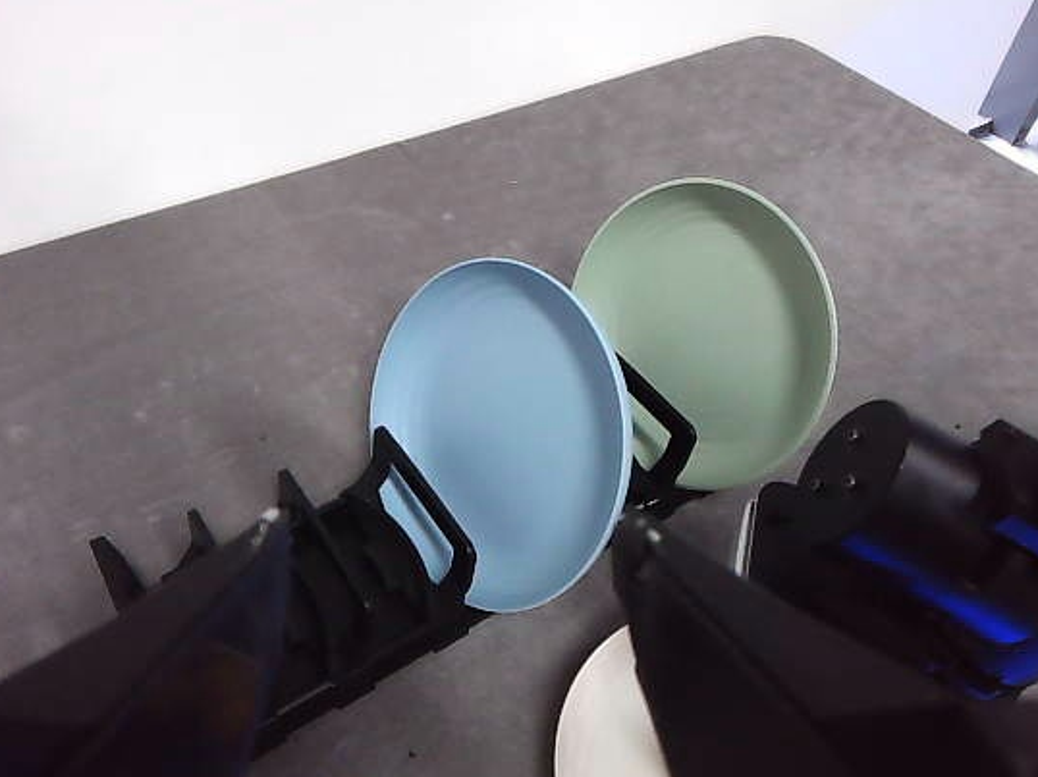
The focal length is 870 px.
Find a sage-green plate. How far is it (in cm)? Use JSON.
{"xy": [720, 322], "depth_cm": 57.7}
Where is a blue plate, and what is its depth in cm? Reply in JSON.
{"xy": [500, 430], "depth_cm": 53.2}
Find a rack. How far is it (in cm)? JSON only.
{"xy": [342, 592], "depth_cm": 52.4}
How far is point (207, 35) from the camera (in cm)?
73.3
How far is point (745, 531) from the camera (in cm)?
35.7
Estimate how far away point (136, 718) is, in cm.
8.2
